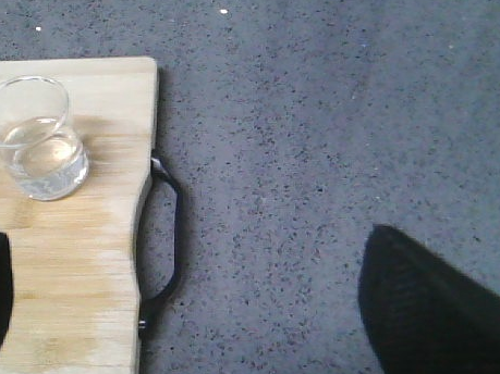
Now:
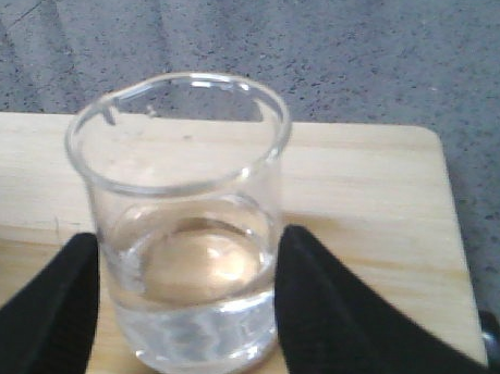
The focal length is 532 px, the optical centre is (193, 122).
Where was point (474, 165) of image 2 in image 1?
[180, 72]
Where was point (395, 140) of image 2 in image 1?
[135, 67]
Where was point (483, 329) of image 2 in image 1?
[152, 157]
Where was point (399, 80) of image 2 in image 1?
[154, 15]
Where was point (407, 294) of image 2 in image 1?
[124, 147]
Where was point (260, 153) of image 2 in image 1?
[47, 103]
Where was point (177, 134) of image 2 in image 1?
[8, 99]
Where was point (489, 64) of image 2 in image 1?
out of view
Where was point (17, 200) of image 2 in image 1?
out of view
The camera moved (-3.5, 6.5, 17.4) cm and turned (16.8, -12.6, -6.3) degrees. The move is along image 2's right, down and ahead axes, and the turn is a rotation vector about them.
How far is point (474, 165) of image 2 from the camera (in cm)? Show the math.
Match in image 1: (180, 72)
Lens distortion: small
Corrected for the turn = (180, 72) rotated by (-16.8, 12.6, 6.3) degrees = (297, 236)
Parallax in x = 297 − 474 = -177 px
Pixels from centre = 297 − 193 = 104 px
Depth = (focal length × move right − pixels from centre × move ahead) ÷ parallax = (532 × (-3.5) − 104 × 17.4) ÷ (-177) = (-1862 − 1809.6) ÷ (-177) = -3671.6 ÷ (-177) = 20.7 cm
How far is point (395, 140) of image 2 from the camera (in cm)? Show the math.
Match in image 1: (135, 67)
Lens distortion: small
Corrected for the turn = (135, 67) rotated by (-16.8, 12.6, 6.3) degrees = (251, 225)
Parallax in x = 251 − 395 = -144 px
Pixels from centre = 251 − 193 = 58 px
Depth = (focal length × move right − pixels from centre × move ahead) ÷ parallax = (532 × (-3.5) − 58 × 17.4) ÷ (-144) = (-1862 − 1009.2) ÷ (-144) = -2871.2 ÷ (-144) = 19.9 cm
